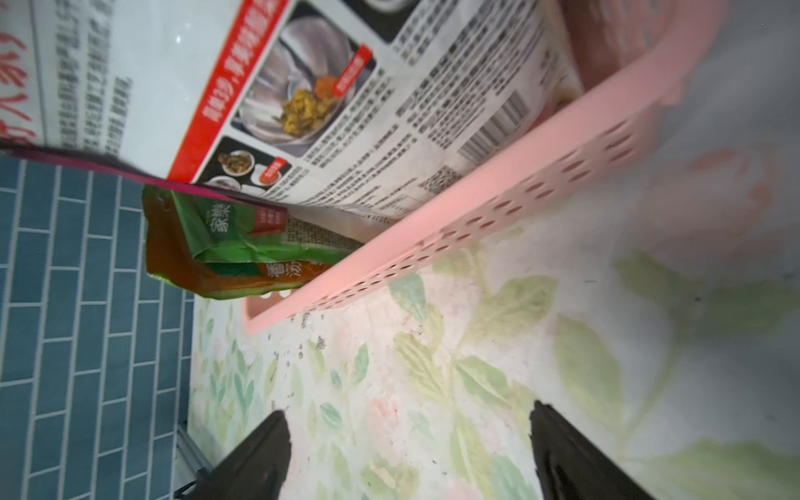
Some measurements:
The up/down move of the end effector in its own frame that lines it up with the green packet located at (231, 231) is 28 mm up.
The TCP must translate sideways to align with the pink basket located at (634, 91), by 52 mm to the right.
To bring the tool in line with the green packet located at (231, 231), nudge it left.
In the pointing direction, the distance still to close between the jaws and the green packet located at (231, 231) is 85 mm.
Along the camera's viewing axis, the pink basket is 63 mm out.
